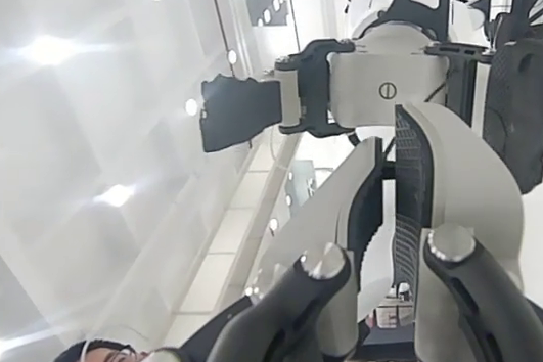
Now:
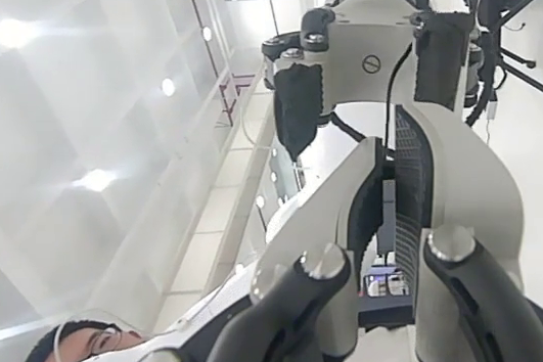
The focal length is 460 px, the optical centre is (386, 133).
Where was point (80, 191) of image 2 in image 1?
[100, 206]
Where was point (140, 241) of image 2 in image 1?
[153, 259]
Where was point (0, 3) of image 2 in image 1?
[40, 21]
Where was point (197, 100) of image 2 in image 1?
hidden
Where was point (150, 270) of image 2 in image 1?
[161, 288]
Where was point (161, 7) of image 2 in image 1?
[189, 30]
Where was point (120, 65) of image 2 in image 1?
[147, 84]
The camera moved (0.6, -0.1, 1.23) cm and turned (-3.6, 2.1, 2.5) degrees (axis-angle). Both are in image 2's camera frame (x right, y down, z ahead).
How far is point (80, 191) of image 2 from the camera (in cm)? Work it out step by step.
Match in image 1: (100, 206)
Lens distortion: small
Without the rotation = (100, 206) rotated by (3.6, -2.1, -2.5) degrees = (82, 191)
Disparity in x = 82 - 80 = 2 px, too small to triangulate
Estimated depth ≈ 456.6 cm
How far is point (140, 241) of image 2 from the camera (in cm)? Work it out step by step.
Match in image 1: (153, 259)
Lens distortion: small
Without the rotation = (153, 259) rotated by (3.6, -2.1, -2.5) degrees = (140, 241)
Disparity in x = 140 - 140 = 0 px, too small to triangulate
Estimated depth ≈ 520.6 cm
